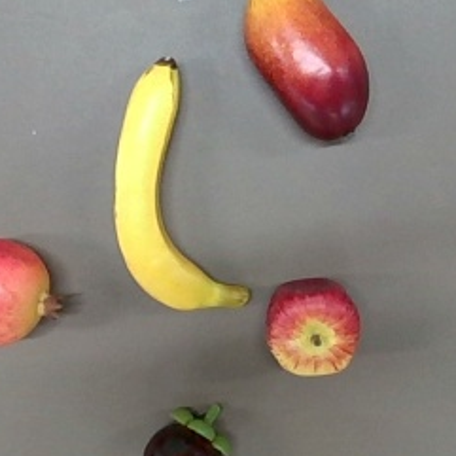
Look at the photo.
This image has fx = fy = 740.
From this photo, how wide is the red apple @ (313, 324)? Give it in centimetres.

6.4

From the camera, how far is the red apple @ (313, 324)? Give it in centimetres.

50.4

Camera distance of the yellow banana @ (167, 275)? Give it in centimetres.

53.2

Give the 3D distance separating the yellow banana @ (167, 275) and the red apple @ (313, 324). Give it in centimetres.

11.0

